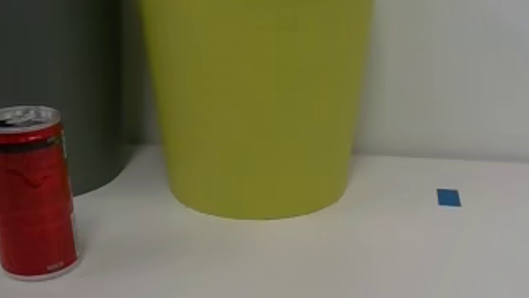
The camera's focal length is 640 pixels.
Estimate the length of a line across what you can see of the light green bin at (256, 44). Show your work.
Physical size ≈ 16.5 cm
Opposite edges: (150, 58), (363, 58)
Apparent size = 363 - 150 = 213 px
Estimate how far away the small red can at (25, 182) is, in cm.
41.5
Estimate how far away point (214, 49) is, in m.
0.45
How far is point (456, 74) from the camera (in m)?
0.61
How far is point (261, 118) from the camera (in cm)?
47.4
